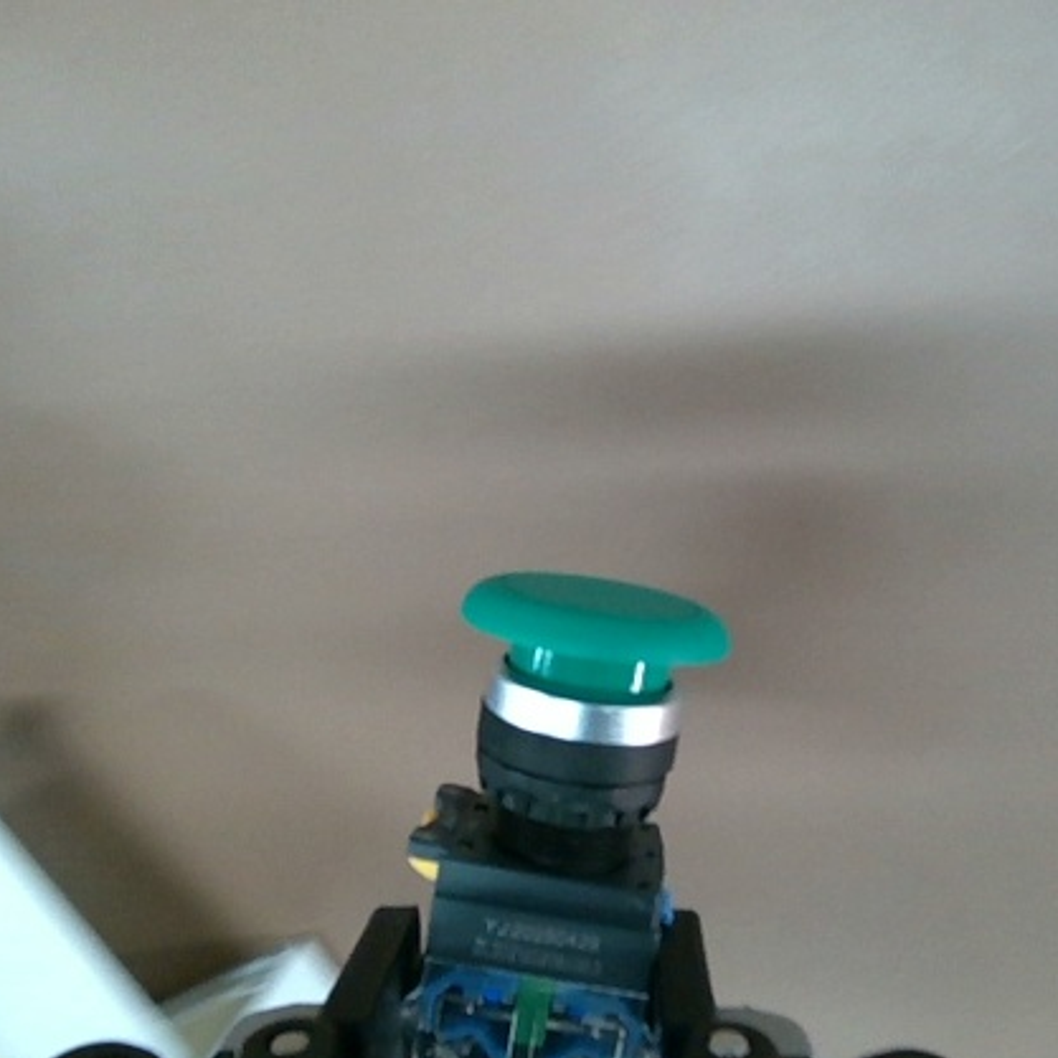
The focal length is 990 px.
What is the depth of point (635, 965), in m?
0.136
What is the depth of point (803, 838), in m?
0.385
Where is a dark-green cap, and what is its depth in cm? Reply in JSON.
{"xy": [594, 640], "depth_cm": 13.6}
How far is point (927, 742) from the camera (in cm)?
36.3
